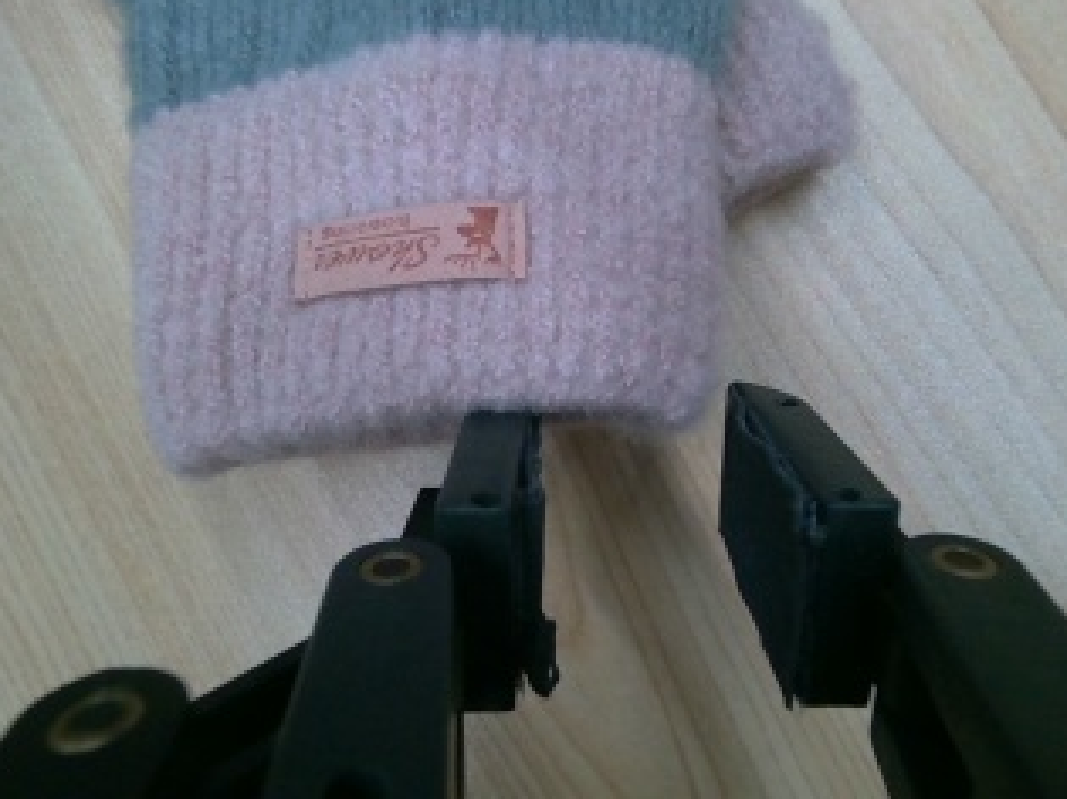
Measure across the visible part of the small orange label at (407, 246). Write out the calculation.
True size ~ 1.0 cm
Edge pixels: (404, 211), (411, 282)
Size in the image = sqrt((411 - 404)**2 + (282 - 211)**2) = 71 px
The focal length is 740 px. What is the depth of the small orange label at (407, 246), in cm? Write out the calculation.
Distance from the camera = focal length * true size / size in the image = 740 * 1.0 / 71 = 10.4 cm
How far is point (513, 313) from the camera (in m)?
0.104
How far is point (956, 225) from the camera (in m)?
0.126
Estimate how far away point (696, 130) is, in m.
0.112
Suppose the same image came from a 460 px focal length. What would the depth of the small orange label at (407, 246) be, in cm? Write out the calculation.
Distance from the camera = focal length * true size / size in the image = 460 * 1.0 / 71 = 6.5 cm
